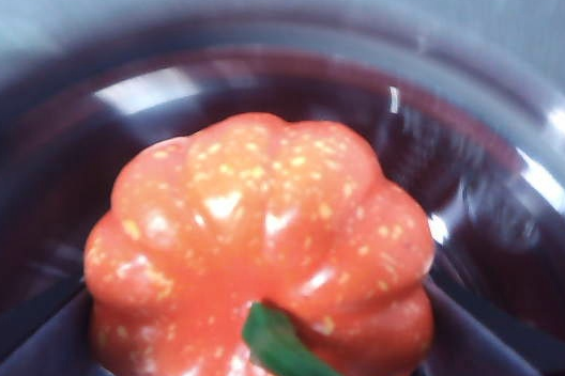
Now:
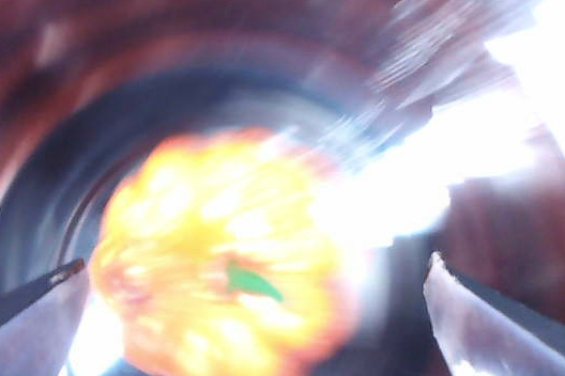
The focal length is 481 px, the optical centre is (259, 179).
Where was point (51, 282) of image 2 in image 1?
on the gripper
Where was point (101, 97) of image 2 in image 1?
hidden
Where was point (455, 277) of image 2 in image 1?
on the gripper
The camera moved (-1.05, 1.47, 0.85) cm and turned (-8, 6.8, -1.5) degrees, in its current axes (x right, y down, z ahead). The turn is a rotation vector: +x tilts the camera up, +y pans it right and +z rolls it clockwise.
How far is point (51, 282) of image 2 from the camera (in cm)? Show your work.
In image 1: it moves with the camera, so can't triangulate
Depth ~ 11.1 cm
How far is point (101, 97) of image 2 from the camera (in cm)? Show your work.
In image 1: hidden, so can't triangulate
Depth ~ 19.8 cm
